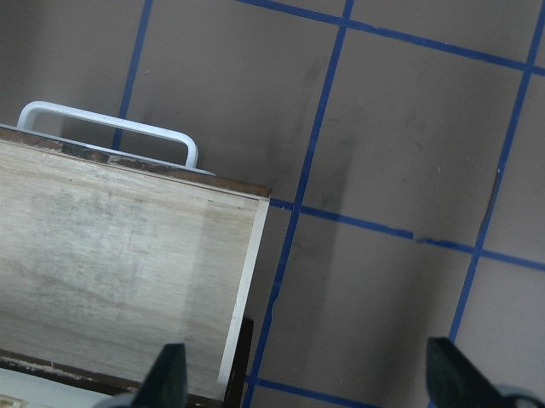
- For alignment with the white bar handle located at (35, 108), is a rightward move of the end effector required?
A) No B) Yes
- A) No
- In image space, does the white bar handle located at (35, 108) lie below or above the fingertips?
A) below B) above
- B) above
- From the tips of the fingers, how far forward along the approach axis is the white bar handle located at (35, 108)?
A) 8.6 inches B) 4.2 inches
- A) 8.6 inches
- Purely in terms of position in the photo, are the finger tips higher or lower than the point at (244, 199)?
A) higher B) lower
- B) lower
